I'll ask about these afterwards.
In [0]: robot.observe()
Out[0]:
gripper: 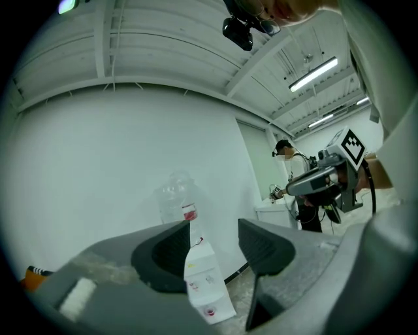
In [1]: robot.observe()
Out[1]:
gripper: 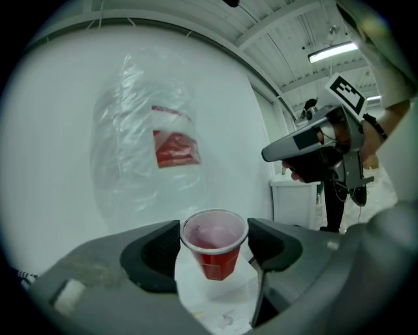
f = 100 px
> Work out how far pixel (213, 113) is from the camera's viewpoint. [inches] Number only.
27
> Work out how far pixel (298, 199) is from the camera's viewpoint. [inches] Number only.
32
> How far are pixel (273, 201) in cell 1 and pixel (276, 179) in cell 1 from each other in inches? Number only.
10
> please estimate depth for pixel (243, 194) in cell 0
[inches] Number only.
50
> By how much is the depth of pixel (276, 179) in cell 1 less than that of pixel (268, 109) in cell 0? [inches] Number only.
46
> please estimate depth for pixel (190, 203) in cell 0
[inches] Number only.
24
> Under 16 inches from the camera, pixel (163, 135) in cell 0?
No
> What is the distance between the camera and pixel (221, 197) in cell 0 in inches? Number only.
43
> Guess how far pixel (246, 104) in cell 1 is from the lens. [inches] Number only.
40
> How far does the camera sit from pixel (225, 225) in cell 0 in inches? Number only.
40
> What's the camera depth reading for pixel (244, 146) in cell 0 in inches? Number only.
63
